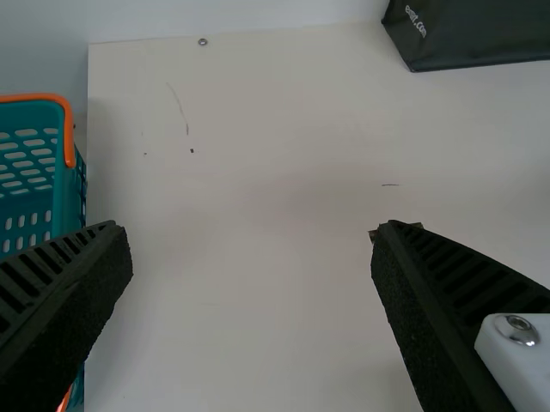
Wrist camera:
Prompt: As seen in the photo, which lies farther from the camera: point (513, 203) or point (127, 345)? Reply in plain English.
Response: Looking at point (513, 203) and point (127, 345), the one further back is point (513, 203).

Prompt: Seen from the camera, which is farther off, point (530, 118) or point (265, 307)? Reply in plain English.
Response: Between point (530, 118) and point (265, 307), the one lying at greater depth is point (530, 118).

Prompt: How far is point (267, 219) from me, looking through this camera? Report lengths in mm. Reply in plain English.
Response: Judging by eye, point (267, 219) is 391mm from the camera.

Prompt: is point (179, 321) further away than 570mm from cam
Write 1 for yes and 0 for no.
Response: 0

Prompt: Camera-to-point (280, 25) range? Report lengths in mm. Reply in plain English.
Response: Measured from the camera, point (280, 25) is 544mm away.

